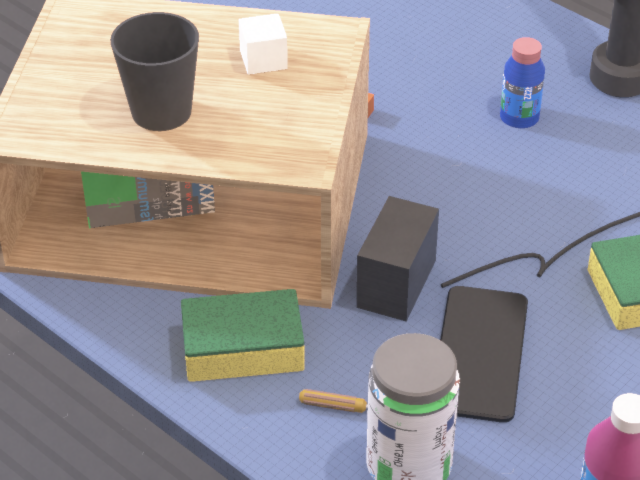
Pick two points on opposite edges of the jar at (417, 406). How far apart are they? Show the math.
Real size: about 7.3 cm
Edges: (368, 405), (456, 408)
Size in the image = sqrt((456 - 368)^2 + (408 - 405)^2) = 88 px
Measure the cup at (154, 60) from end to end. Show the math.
Real size: about 10.9 cm
Edges: (154, 12), (154, 130)
Size in the image = 130 - 12 = 118 px
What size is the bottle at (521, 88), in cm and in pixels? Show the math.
Real size: about 10.2 cm
Edges: (518, 127), (527, 37)
Size in the image = sqrt((527 - 518)^2 + (127 - 37)^2) = 90 px
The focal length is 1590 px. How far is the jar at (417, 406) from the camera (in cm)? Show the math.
Depth = focal length * real size / size in the image = 1590 * 7.3 / 88 = 131.9 cm
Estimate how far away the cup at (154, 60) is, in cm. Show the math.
Depth = focal length * real size / size in the image = 1590 * 10.9 / 118 = 146.9 cm
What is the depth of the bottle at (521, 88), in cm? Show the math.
Depth = focal length * real size / size in the image = 1590 * 10.2 / 90 = 180.2 cm
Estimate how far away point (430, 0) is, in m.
1.904
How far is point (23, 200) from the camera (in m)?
1.606
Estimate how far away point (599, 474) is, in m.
1.267
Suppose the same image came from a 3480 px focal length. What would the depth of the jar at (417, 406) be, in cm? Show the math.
Depth = focal length * real size / size in the image = 3480 * 7.3 / 88 = 288.7 cm
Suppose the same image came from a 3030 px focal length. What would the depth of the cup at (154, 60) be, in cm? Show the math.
Depth = focal length * real size / size in the image = 3030 * 10.9 / 118 = 279.9 cm
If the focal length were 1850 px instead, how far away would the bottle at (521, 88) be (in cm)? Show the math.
Depth = focal length * real size / size in the image = 1850 * 10.2 / 90 = 209.7 cm
